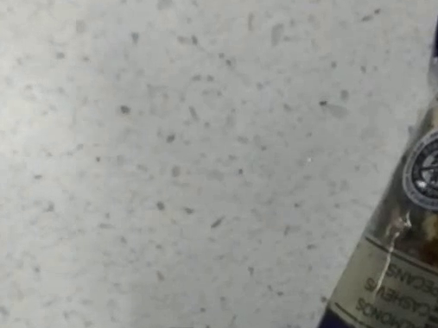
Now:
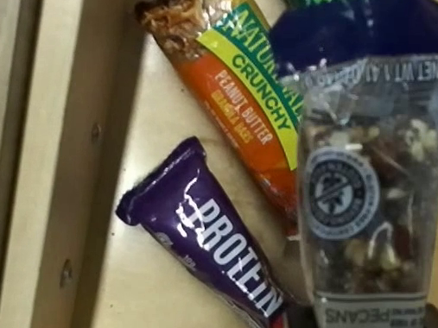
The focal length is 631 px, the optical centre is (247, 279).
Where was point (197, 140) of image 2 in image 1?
out of view
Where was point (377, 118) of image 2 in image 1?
moved
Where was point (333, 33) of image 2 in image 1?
moved
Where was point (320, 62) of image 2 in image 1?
moved
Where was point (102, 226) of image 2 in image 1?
out of view
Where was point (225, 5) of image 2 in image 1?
out of view
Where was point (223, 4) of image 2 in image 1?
out of view
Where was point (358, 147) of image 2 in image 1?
moved
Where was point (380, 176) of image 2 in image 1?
moved
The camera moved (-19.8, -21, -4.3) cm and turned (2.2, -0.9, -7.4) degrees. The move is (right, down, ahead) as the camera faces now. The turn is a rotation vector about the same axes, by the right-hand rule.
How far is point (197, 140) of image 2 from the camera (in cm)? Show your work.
Same point in image 1: out of view, so can't triangulate
Depth by eye ≈ 28.2 cm
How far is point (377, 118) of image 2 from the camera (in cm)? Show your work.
Same point in image 1: it moved, so can't triangulate
Depth by eye ≈ 12.8 cm
